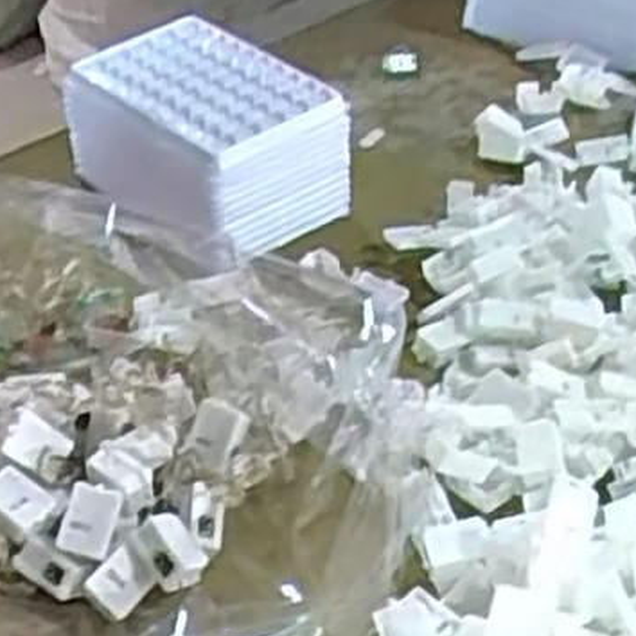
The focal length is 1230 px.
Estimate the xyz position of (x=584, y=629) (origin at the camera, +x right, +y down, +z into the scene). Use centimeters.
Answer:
(8.9, 10.4, 41.7)

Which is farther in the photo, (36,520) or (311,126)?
(311,126)

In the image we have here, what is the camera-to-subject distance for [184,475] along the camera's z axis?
1.558ft

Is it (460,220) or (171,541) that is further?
(460,220)

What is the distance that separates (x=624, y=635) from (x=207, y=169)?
0.890ft

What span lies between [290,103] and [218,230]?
0.243ft

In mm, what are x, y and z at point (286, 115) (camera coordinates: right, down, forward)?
(-15, -97, 601)

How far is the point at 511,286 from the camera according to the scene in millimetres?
580

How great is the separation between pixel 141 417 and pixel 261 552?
0.073 metres

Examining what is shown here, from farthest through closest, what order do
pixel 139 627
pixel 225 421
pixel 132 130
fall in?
pixel 132 130 > pixel 225 421 > pixel 139 627

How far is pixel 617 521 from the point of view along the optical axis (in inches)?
18.11

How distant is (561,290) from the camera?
58.9cm

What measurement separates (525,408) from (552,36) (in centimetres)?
35.8

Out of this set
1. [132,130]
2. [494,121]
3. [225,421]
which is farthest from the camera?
[494,121]

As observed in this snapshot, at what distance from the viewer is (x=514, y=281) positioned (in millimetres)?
582

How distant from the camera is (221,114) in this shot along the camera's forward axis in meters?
0.598

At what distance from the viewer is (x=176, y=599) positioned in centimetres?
44.2

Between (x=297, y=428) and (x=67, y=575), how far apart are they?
113 millimetres

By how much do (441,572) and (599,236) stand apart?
0.735ft

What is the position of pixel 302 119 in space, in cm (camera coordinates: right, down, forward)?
(-0.8, -9.5, 60.0)

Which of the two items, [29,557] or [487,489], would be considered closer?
[29,557]

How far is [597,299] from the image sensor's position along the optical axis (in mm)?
597

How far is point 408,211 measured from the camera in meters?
0.659
